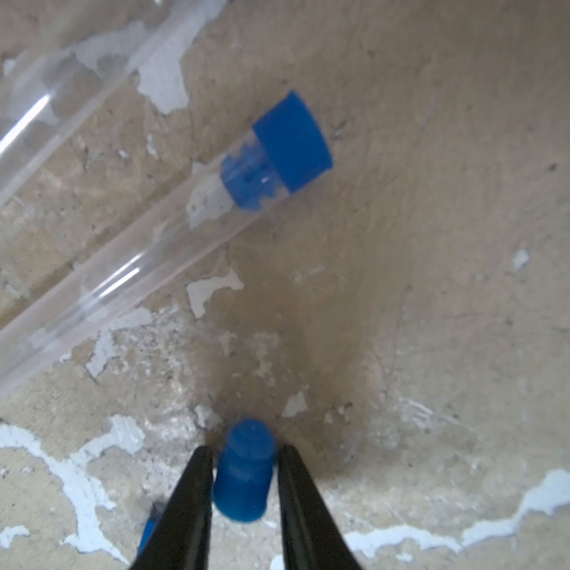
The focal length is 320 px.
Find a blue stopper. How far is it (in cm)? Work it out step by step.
Position in the image: (243, 473)
Edges: (218, 464), (273, 476)
Span in pixels = √((273 - 218)² + (476 - 464)²) = 56 px
Physical span ≈ 1.6 cm
Depth = focal length · physical span / span in pixels = 320 · 1.6 / 56 = 9.1 cm
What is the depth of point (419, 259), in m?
0.078
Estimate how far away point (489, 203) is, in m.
0.073
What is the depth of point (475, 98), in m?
0.068
